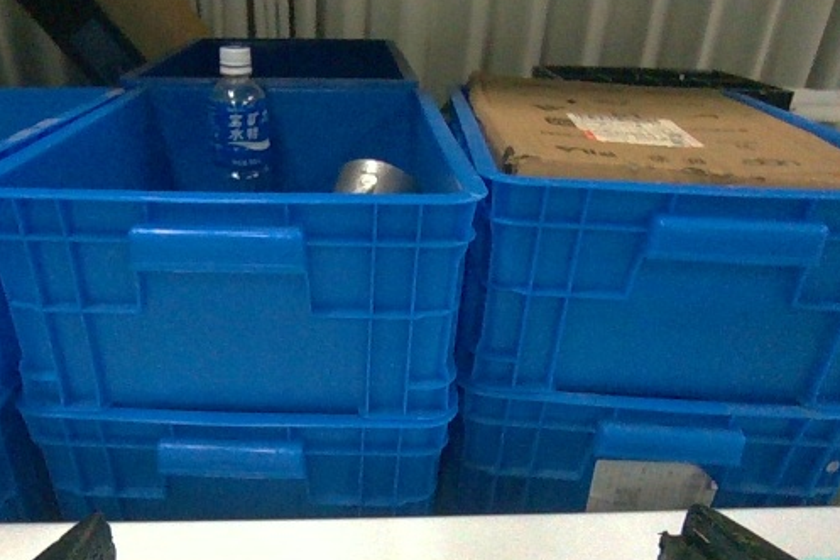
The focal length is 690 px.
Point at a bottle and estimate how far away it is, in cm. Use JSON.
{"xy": [239, 110], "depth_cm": 66.9}
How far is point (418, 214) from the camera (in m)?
0.39
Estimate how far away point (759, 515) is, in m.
0.46
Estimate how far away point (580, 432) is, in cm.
51.0
